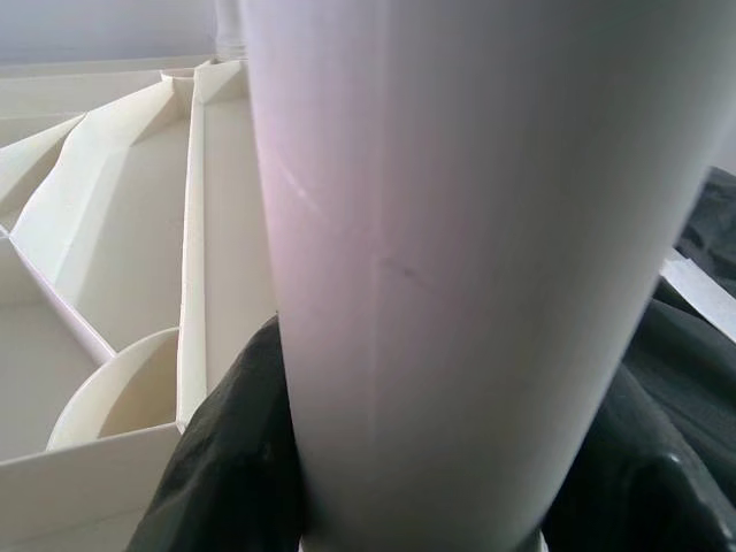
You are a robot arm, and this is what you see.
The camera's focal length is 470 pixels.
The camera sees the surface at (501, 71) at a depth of 4.1 centimeters.
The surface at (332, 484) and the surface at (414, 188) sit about 3.9 centimeters from each other.
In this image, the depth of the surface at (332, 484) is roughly 5.9 centimeters.
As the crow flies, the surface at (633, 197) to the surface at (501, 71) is 1.9 centimeters.
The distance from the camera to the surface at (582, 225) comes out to 4.7 centimeters.
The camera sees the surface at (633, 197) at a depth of 4.7 centimeters.
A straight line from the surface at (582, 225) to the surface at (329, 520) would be 4.9 centimeters long.
